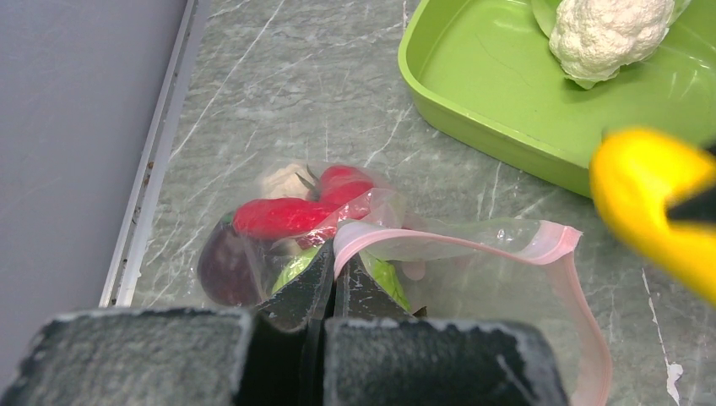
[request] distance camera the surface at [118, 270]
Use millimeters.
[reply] Around 401 mm.
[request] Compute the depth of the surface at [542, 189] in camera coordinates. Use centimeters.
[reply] Around 38.4 cm.
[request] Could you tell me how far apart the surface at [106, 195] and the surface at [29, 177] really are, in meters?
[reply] Around 0.090 m.
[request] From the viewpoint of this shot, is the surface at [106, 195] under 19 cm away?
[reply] Nope.
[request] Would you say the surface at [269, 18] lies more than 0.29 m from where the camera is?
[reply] Yep.
